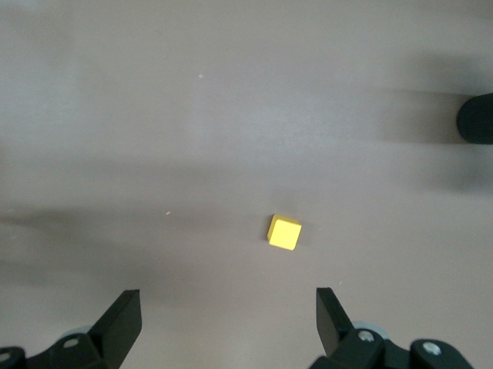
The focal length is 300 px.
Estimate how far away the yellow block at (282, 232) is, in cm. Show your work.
Actual size ≈ 6.0 cm
Edge pixels: (269, 228), (299, 237)
Apparent size = √((299 − 269)² + (237 − 228)²) = 31 px
Distance = focal length × actual size / apparent size = 300 × 6.0 / 31 = 58.1 cm
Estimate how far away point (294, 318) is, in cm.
64.6
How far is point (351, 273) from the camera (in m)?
0.63
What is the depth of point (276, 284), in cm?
63.3
